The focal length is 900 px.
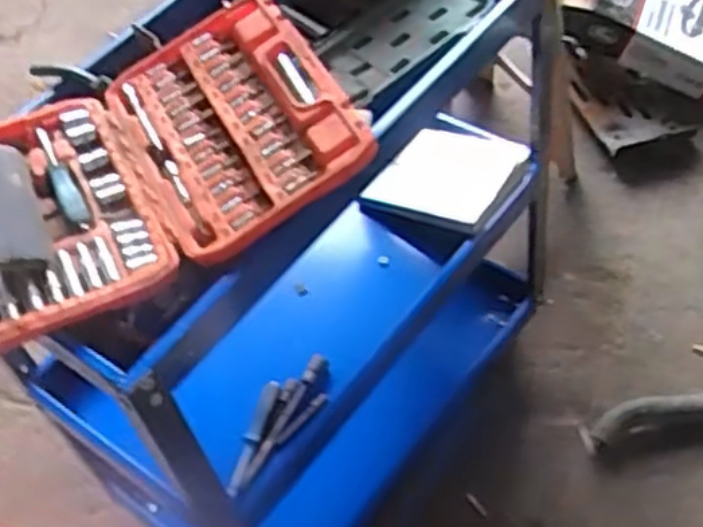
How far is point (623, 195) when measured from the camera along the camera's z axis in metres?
1.650

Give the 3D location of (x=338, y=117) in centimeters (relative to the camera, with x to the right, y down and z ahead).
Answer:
(-1.2, -12.8, 78.9)

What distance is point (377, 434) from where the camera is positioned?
1401mm

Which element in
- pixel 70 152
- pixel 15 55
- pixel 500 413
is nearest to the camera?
pixel 70 152

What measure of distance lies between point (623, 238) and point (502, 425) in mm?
430

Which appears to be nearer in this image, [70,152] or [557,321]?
[70,152]

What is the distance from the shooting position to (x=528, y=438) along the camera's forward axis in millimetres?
1370

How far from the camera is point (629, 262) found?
1553 millimetres

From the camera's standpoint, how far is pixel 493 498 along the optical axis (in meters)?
1.327

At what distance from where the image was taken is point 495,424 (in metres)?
1.390

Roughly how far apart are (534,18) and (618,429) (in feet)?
2.136

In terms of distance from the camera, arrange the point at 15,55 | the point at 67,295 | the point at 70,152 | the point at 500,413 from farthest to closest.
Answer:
the point at 15,55 > the point at 500,413 > the point at 70,152 > the point at 67,295

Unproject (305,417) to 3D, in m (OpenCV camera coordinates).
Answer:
(-0.054, 0.182, 1.065)

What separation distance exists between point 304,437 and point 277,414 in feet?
0.148

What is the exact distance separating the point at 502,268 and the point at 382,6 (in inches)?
22.24

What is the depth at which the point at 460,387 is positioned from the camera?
142.5 cm

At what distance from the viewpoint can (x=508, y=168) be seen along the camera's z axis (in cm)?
118.4

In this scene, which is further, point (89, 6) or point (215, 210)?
point (89, 6)

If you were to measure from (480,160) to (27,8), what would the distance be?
1593mm

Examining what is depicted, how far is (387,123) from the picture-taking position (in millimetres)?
912

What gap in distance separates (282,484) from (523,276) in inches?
23.18

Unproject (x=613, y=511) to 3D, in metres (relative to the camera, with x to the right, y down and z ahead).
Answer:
(0.376, 0.356, 1.284)

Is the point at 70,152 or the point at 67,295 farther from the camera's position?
the point at 70,152
